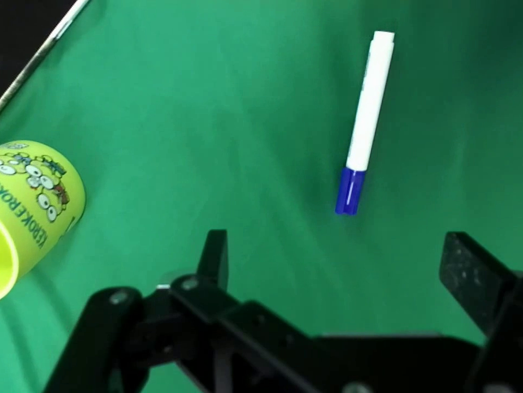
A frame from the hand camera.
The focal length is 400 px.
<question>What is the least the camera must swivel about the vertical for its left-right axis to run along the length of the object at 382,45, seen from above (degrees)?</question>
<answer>82°</answer>
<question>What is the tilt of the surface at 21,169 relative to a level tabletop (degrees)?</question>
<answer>90°</answer>
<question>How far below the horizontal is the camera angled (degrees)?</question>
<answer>66°</answer>
